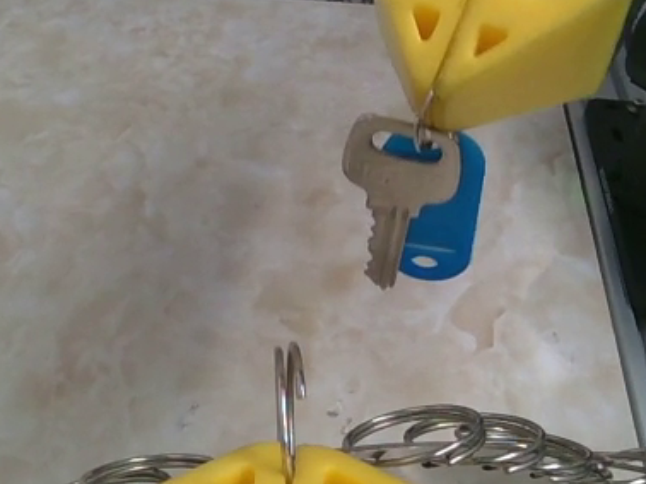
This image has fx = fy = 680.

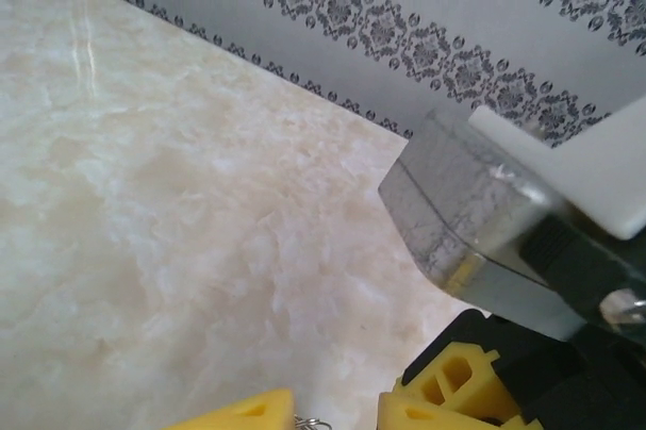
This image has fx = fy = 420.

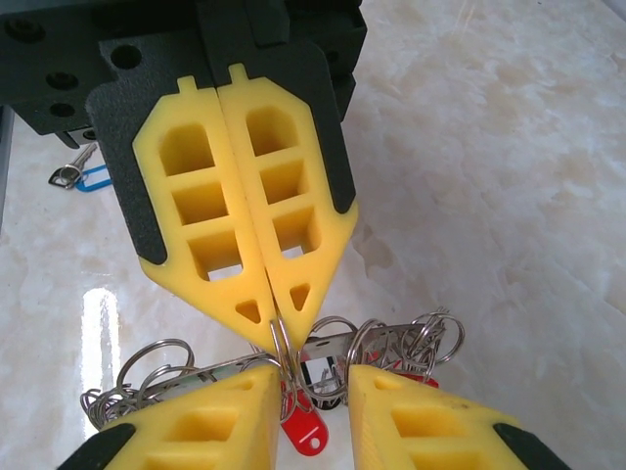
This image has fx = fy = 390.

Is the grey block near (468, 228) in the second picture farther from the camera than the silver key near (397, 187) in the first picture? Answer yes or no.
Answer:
no
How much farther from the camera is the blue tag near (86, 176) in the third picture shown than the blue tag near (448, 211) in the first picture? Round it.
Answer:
0.17 metres
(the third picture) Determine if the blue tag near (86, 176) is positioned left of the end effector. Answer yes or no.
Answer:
yes
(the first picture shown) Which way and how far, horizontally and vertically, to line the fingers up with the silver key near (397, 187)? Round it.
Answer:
right by 0.02 metres, then up by 0.02 metres
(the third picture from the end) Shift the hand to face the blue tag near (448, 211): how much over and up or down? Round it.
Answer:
right by 0.04 metres, then up by 0.01 metres
